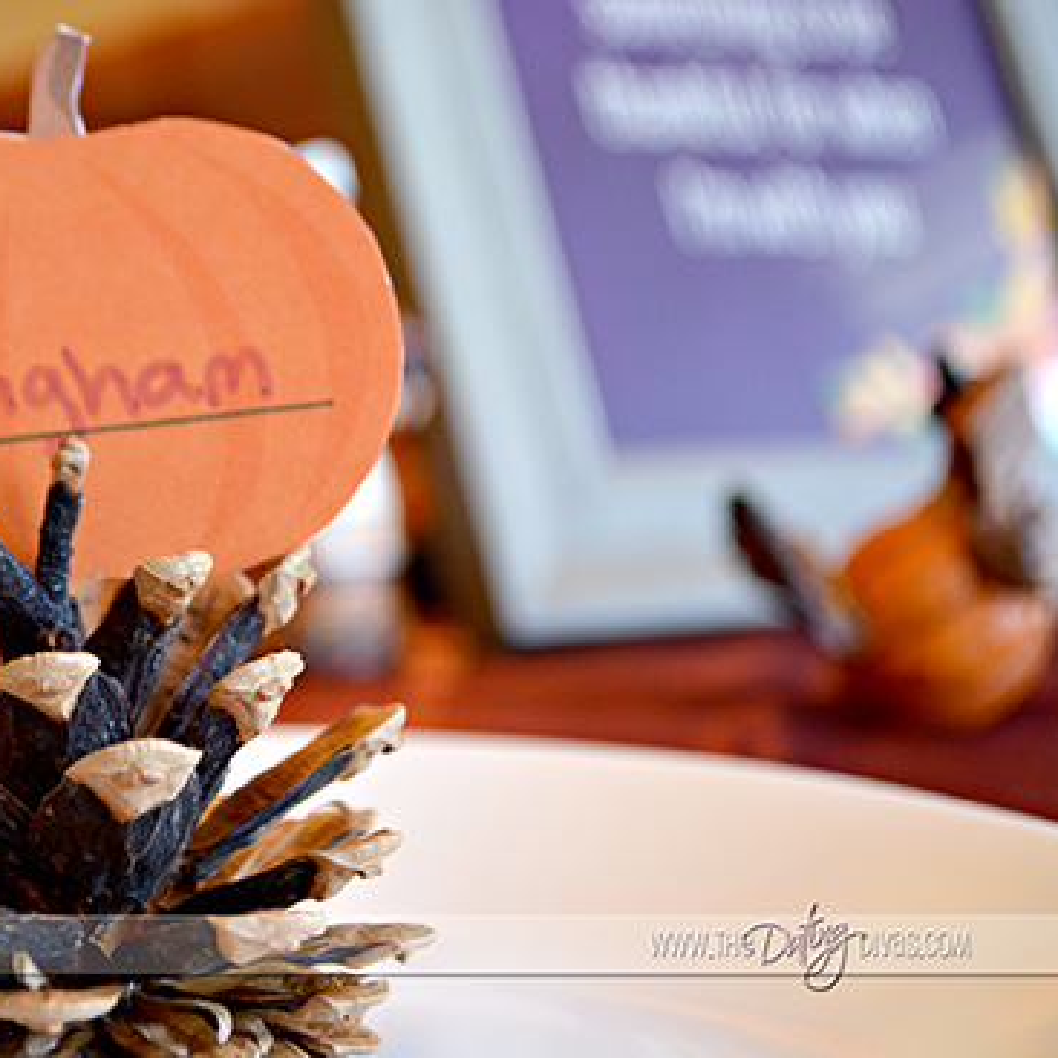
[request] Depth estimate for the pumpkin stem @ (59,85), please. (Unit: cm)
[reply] 21.1
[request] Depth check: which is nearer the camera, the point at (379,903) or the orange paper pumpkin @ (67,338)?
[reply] orange paper pumpkin @ (67,338)
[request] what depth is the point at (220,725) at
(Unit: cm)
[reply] 19.5
